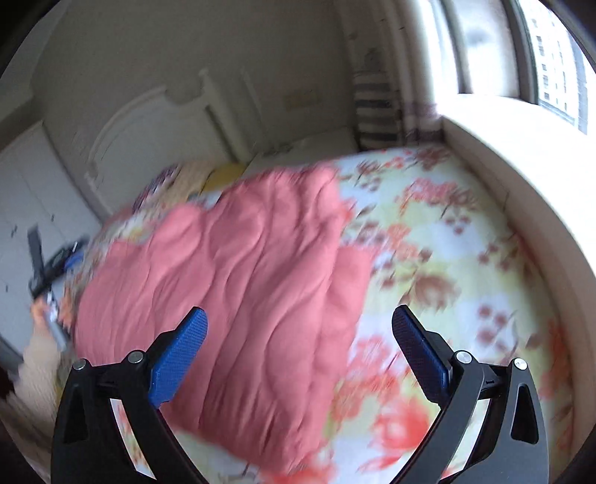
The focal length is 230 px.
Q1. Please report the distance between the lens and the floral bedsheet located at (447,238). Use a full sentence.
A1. In camera coordinates, the floral bedsheet located at (447,238) has a depth of 21.9 centimeters.

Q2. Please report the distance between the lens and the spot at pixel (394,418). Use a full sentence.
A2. In camera coordinates, the spot at pixel (394,418) has a depth of 12.5 centimeters.

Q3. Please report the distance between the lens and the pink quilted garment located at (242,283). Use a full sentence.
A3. In camera coordinates, the pink quilted garment located at (242,283) has a depth of 24.7 centimeters.

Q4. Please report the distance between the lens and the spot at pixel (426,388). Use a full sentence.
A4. In camera coordinates, the spot at pixel (426,388) has a depth of 6.6 centimeters.

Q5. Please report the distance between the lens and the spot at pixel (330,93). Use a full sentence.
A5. In camera coordinates, the spot at pixel (330,93) has a depth of 89.3 centimeters.

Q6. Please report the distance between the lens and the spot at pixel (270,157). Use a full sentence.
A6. In camera coordinates, the spot at pixel (270,157) has a depth of 102.1 centimeters.

